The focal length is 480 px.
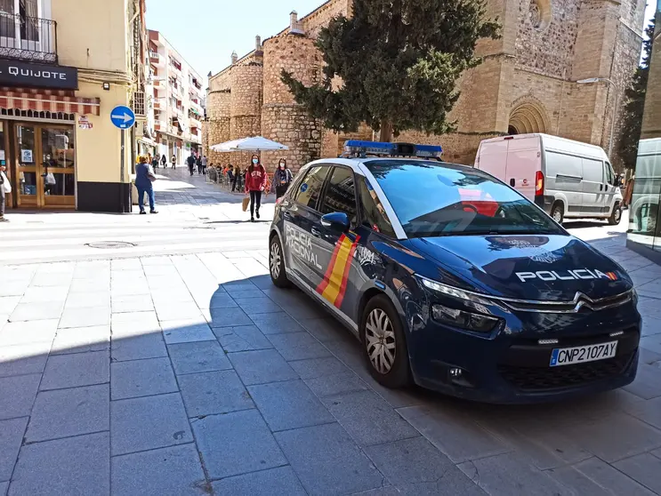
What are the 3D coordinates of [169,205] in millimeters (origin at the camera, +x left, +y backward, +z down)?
(5462, -16188, -1433)

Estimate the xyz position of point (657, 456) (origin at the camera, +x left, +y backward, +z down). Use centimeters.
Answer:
(-192, -280, 122)

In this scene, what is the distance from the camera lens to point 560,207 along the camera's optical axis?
13.3m

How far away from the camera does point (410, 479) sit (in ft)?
8.23

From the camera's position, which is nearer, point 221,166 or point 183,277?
point 183,277

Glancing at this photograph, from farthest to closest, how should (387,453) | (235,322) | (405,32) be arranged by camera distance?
(405,32) > (235,322) > (387,453)

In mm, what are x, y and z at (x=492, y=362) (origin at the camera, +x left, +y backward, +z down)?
(-958, -2822, 676)

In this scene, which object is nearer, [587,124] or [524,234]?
[524,234]

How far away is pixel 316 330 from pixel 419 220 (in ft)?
5.43

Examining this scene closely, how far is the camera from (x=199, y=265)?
738cm

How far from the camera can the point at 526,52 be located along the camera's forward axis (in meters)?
26.0

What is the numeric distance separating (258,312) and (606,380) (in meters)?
3.30

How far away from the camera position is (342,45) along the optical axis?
736 inches

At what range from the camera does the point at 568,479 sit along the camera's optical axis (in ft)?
8.38

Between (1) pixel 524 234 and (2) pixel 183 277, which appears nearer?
(1) pixel 524 234

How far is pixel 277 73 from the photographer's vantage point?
27.4 m

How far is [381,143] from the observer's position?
5.79m

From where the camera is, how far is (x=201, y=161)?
45094mm

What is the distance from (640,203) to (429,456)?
9.00m

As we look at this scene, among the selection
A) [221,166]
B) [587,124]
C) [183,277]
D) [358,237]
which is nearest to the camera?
[358,237]

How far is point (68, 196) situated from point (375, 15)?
12569 millimetres

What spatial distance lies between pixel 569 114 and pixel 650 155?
21.9m

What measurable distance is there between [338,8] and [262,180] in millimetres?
16864
